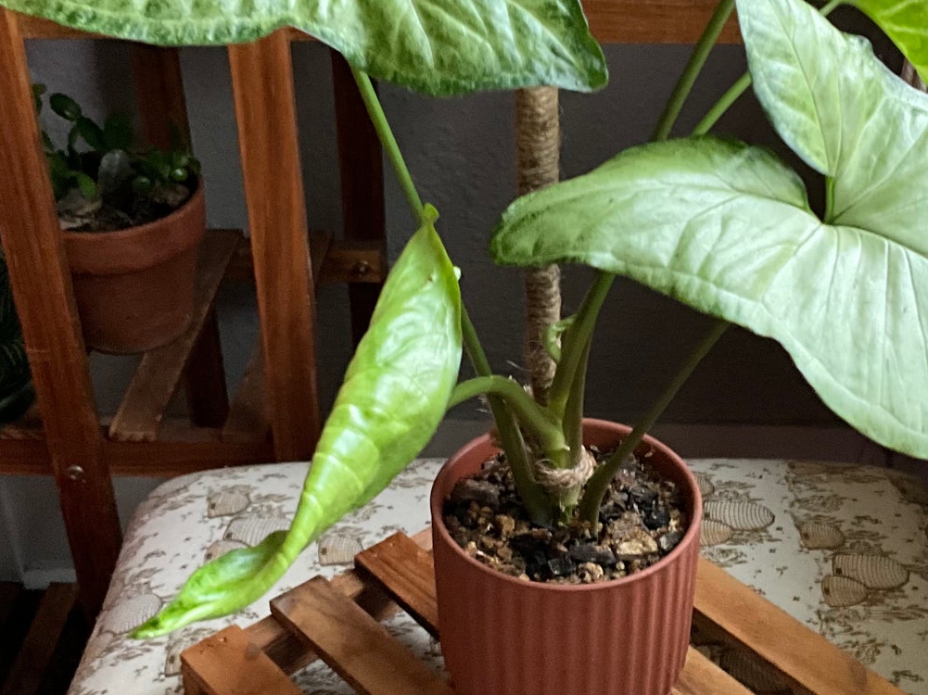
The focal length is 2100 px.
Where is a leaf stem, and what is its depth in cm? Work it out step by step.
Position in the image: (469, 332)
Edge pixels: (356, 67), (545, 521)
Size in the image = sqrt((545 - 356)**2 + (521 - 67)**2) = 492 px
True size ~ 21.4 cm
Distance from the camera = focal length * true size / size in the image = 2100 * 21.4 / 492 = 91.3 cm
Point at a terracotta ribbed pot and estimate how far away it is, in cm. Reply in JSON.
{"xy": [565, 632], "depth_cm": 89.2}
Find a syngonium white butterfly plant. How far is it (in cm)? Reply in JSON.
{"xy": [667, 211], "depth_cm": 71.1}
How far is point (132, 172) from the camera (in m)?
1.221
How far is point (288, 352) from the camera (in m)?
1.171
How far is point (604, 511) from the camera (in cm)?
94.5
